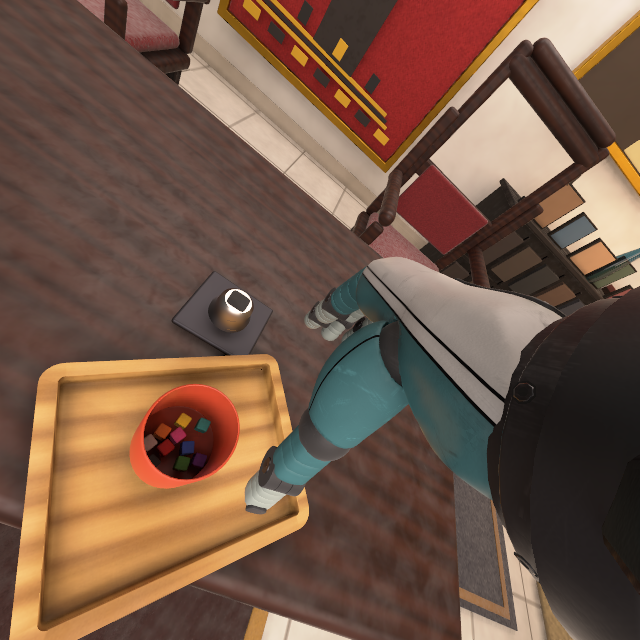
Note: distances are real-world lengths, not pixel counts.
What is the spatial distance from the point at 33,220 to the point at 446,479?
0.85 m

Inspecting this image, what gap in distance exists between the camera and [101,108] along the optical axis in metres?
0.55

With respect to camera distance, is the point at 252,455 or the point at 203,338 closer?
the point at 252,455

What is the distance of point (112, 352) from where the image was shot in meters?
0.38

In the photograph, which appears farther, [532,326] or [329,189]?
[329,189]

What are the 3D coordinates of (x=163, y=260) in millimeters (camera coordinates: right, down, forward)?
(-259, -99, 480)

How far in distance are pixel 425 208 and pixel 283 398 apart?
143.2 cm

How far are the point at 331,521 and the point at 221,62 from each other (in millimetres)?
3217

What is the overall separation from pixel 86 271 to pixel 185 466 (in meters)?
0.30

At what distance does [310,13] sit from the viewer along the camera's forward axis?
1.90m

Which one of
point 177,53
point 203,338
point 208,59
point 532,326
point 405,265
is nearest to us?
point 532,326

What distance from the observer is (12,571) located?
2.325 ft

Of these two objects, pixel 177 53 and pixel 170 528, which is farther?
pixel 177 53

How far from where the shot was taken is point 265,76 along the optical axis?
2382mm

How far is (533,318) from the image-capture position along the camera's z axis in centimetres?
6.3

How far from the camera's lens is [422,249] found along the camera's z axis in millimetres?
2895

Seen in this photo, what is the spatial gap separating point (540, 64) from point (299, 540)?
165.7cm

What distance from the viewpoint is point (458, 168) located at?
97.90 inches

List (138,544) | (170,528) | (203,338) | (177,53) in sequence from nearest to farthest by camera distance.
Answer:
1. (138,544)
2. (170,528)
3. (203,338)
4. (177,53)

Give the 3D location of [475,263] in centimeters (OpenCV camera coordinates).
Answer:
(81.1, -29.5, 151.1)

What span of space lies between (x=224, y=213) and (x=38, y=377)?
1.386 ft

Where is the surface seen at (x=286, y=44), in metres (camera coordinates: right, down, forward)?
(-0.240, -1.972, 2.074)

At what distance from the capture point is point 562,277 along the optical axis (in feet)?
7.63
